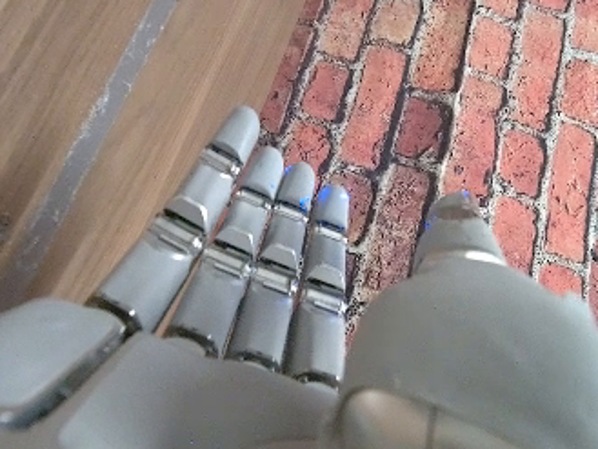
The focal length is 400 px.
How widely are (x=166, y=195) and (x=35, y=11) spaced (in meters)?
0.168

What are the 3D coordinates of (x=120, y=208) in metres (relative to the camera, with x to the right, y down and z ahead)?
(-0.114, -0.009, 0.257)

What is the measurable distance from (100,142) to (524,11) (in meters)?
0.637

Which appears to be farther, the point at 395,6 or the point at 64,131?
the point at 395,6

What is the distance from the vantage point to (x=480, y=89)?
0.573 metres

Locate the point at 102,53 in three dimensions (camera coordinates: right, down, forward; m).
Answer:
(-0.097, -0.076, 0.204)

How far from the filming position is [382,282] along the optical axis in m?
0.474

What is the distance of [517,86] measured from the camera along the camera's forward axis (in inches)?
22.76

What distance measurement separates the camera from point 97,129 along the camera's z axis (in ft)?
0.703

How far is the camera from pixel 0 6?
0.145 m

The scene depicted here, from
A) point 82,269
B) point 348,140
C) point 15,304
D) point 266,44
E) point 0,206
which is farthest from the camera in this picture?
point 348,140

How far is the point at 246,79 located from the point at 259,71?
4.3cm

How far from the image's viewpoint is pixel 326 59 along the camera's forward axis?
0.586 metres

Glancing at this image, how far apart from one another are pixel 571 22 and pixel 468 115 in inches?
8.81

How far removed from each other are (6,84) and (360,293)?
0.383 meters

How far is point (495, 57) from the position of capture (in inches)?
23.33

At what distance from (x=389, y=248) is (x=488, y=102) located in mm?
241

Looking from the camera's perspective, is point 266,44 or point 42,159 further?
point 266,44

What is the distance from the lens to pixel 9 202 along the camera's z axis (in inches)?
6.60

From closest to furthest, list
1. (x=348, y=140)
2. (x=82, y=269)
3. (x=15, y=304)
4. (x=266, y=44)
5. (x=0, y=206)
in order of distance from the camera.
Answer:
(x=0, y=206), (x=15, y=304), (x=82, y=269), (x=266, y=44), (x=348, y=140)

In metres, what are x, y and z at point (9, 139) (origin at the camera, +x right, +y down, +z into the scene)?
(-0.115, -0.031, 0.161)

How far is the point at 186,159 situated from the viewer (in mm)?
342
